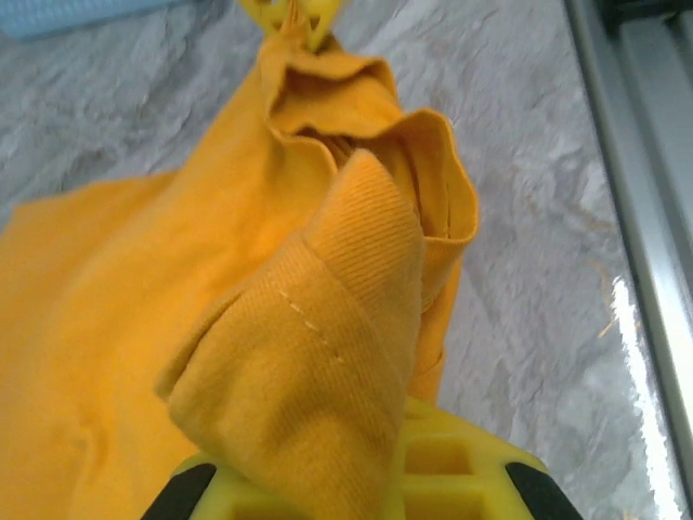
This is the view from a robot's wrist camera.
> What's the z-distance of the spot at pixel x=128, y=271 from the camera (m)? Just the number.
0.194
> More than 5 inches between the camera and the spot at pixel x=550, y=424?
yes
